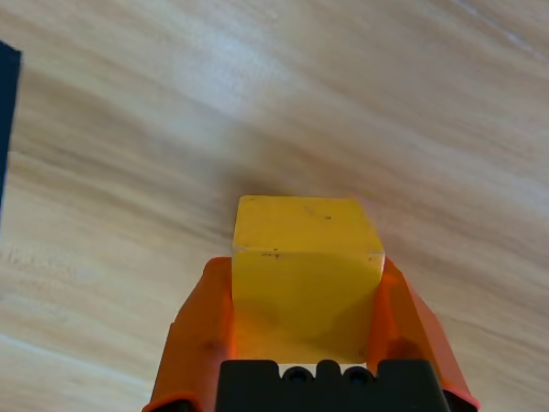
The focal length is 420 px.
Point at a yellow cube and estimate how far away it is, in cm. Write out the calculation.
Pixel: (308, 253)
Edges: (233, 277), (378, 283)
Apparent size = sqrt((378 - 233)**2 + (283 - 277)**2) = 145 px
Physical size ~ 4.1 cm
Distance from the camera = focal length * physical size / apparent size = 420 * 4.1 / 145 = 11.9 cm
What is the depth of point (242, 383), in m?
0.078
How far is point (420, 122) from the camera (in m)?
0.139
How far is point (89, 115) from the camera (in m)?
0.141
